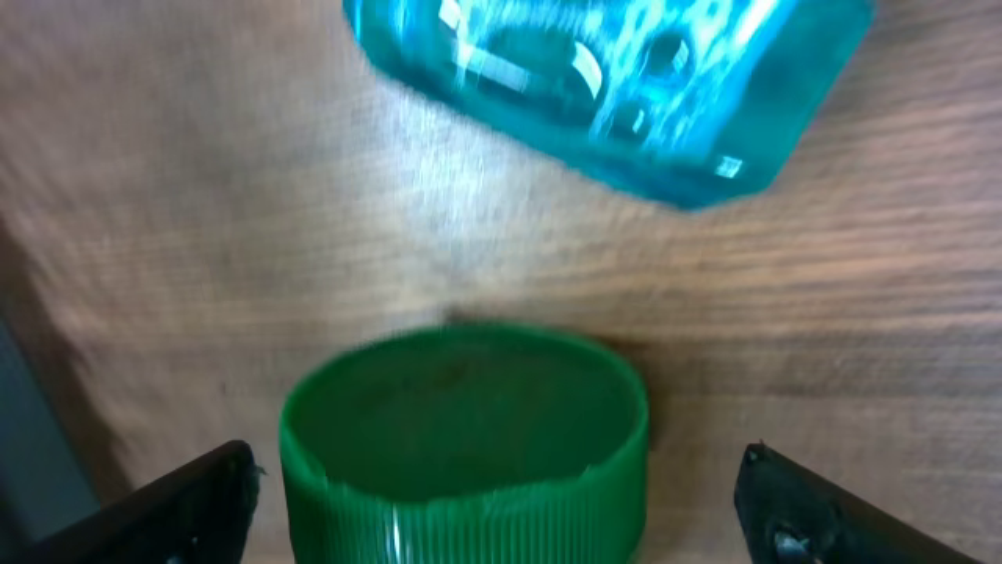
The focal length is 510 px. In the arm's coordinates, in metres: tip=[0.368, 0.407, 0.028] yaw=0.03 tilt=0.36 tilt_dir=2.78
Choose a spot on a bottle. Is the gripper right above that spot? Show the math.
Bottle: pixel (663, 91)
Spot straight below the gripper: (544, 380)
Gap right in the picture ≈ 0.024 m
Gap up in the picture ≈ 0.065 m
Picture right, in the arm's axes = (cos(yaw), sin(yaw)) = (cos(0.03), sin(0.03)) = (1.000, 0.030)
Picture up, in the arm's axes = (-sin(yaw), cos(yaw)) = (-0.030, 1.000)
Move = gap right × picture right + gap up × picture up = 0.024 × (1.000, 0.030) + 0.065 × (-0.030, 1.000) = (0.022, 0.066) m
Goal = tip + move = (0.368, 0.407) + (0.022, 0.066) = (0.390, 0.473) m
Distance to move = √(0.022² + 0.066²) = 0.070 m
Lined up (within 0.02 m)? 0.070 ≥ 0.02, so no
